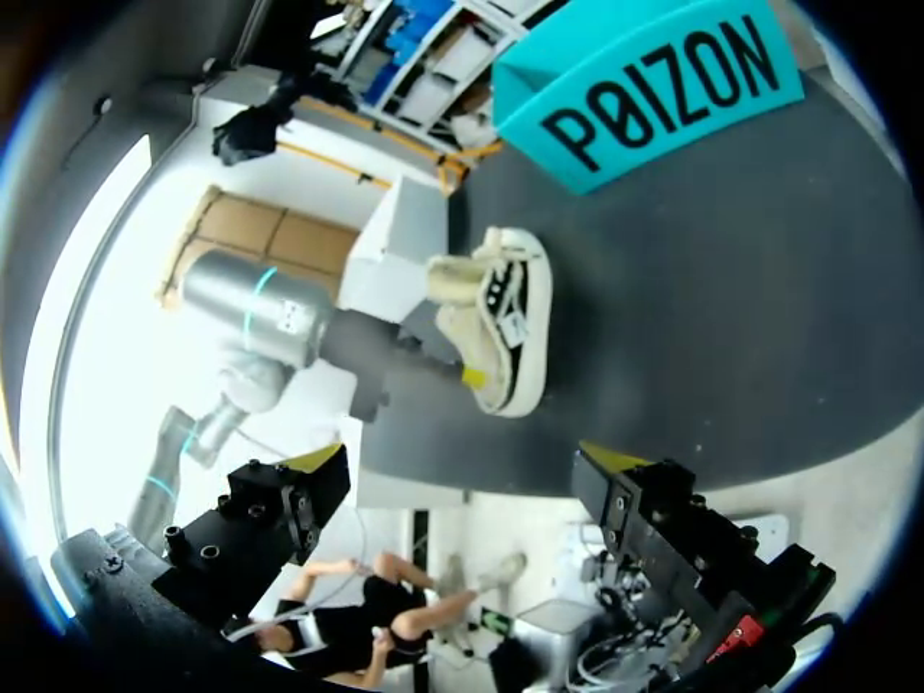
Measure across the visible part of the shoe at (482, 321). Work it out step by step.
Actual size ≈ 13.6 cm
Endpoints: (436, 321), (547, 321)
Apparent size = 547 − 436 = 111 px
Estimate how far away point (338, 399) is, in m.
1.584
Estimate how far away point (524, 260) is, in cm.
37.4
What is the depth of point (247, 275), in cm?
25.8
